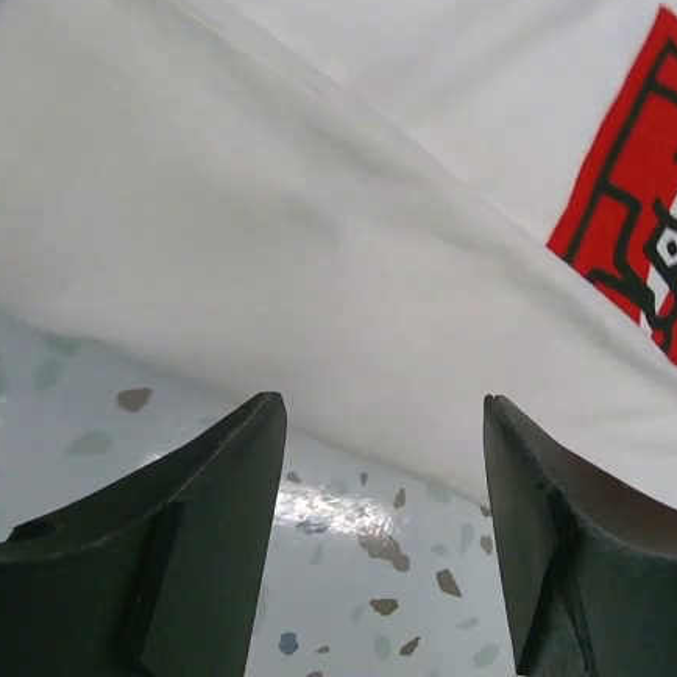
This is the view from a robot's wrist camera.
To get my fingers lined up with the cloth seen at (278, 161), which way and how far do I move sideways in inches? Positive means left.
Answer:
1.6
Find the distance between the cloth seen at (278, 161) and the camera. Measure in inches.
Answer:
8.8
